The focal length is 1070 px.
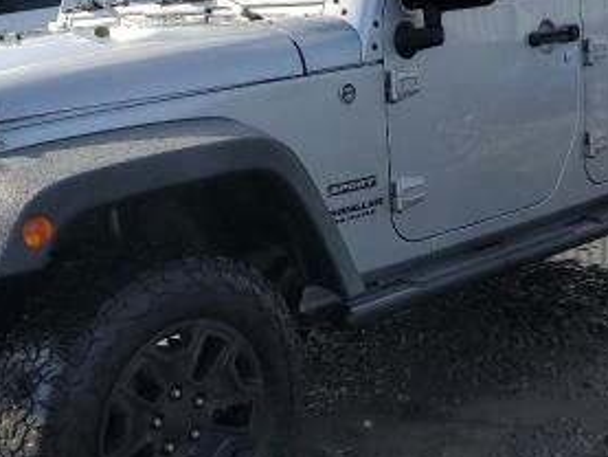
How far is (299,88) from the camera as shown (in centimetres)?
314

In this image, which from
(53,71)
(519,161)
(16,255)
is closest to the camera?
(16,255)

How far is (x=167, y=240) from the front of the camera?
299 cm

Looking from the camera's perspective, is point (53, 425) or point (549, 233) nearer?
point (53, 425)

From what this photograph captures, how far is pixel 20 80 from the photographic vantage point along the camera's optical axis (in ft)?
9.04

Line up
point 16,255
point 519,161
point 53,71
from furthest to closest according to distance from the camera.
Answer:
point 519,161
point 53,71
point 16,255

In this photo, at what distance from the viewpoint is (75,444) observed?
253 cm

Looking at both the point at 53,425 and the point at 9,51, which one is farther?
the point at 9,51

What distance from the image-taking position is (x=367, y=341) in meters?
4.73

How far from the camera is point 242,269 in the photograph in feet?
9.56

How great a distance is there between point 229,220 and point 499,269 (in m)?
1.10

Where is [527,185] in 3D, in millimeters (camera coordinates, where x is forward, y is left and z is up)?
(4036, -831, 162)

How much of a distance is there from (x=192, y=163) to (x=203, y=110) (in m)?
0.29

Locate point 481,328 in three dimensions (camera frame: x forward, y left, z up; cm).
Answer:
(482, -78, -44)

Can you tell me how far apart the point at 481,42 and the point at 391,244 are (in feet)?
2.61

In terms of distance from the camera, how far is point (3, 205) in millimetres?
2386

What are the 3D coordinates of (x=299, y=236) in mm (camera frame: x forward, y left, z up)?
(3128, 15, -22)

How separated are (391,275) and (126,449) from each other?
1.16 meters

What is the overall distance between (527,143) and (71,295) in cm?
196

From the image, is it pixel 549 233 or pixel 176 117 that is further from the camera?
pixel 549 233

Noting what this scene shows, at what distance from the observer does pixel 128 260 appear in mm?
2830

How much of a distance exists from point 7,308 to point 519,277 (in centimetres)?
327

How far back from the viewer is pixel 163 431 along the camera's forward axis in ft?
9.21
